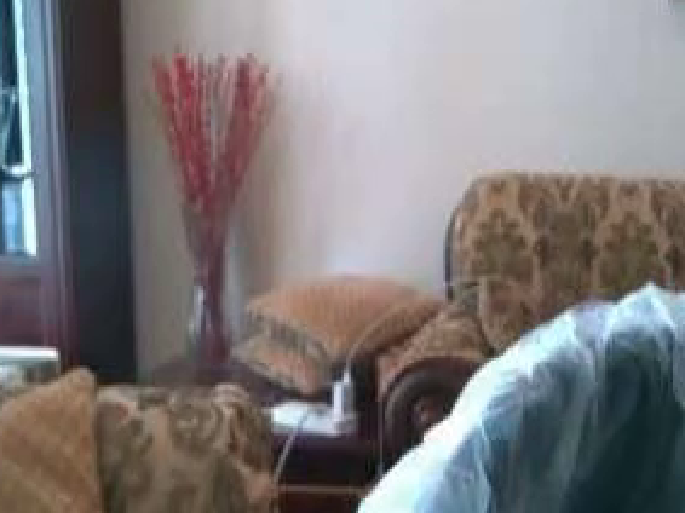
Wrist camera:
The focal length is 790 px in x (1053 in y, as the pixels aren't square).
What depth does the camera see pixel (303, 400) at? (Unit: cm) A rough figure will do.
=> 215 cm
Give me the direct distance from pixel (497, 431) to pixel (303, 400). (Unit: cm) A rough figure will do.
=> 195 cm
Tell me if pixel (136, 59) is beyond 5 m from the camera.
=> no
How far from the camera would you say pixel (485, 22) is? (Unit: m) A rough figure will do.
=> 2.57 m
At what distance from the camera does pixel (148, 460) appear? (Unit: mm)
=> 1277 mm
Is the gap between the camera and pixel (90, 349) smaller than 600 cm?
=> yes
